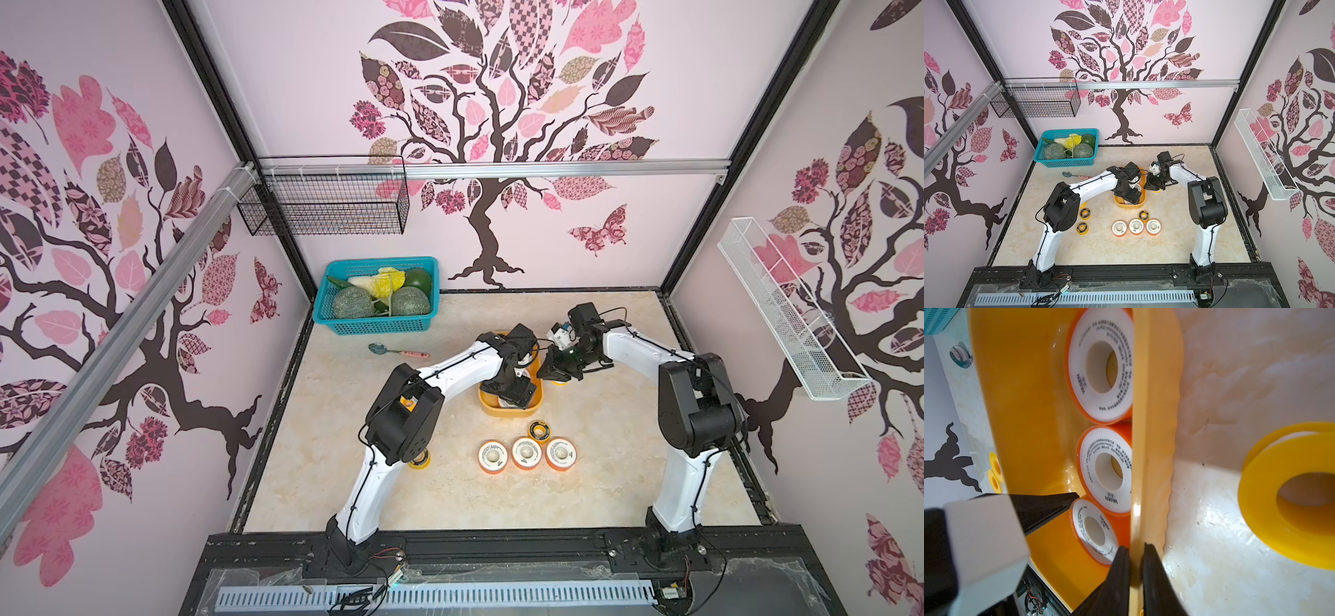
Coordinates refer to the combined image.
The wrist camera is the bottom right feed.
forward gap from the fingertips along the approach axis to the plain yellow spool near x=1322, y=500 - 8 mm
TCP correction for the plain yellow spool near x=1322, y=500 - Right: 94 mm / up: 30 mm
